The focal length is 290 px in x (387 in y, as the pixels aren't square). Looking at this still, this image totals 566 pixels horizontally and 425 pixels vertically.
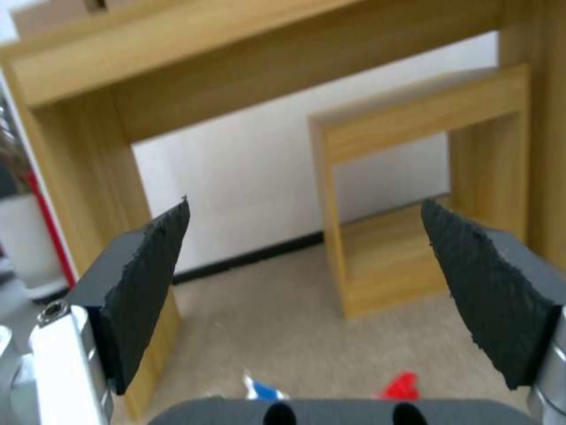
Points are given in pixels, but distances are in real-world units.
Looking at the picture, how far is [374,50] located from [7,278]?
2.975 m

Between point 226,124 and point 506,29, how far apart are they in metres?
1.042

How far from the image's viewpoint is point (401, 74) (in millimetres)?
1235

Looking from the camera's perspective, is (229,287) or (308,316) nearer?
(308,316)

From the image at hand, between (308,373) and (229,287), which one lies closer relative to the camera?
(308,373)

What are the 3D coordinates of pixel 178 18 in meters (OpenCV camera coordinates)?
(-0.216, -0.296, 0.577)

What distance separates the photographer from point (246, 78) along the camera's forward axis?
36.77 inches

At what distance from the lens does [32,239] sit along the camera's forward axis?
1538 millimetres

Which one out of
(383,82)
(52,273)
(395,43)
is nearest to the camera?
(395,43)

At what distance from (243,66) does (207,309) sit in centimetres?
73.8

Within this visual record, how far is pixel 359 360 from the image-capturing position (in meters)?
0.791

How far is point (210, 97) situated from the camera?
946 mm

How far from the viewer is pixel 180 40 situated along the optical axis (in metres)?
0.586

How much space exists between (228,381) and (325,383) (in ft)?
0.975

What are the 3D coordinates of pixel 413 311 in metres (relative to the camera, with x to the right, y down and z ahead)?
(0.404, 0.233, 0.885)

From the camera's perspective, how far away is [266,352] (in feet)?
2.991

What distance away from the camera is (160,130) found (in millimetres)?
966

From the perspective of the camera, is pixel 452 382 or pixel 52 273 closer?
pixel 452 382

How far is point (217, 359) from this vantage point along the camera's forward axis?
3.105 feet

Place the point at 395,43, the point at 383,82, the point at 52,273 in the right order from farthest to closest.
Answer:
the point at 52,273 → the point at 383,82 → the point at 395,43

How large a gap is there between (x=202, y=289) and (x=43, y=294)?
1034 millimetres

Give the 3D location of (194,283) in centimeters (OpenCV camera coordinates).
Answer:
(-44.5, 26.6, 140.6)

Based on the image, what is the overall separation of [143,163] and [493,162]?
137.8 centimetres
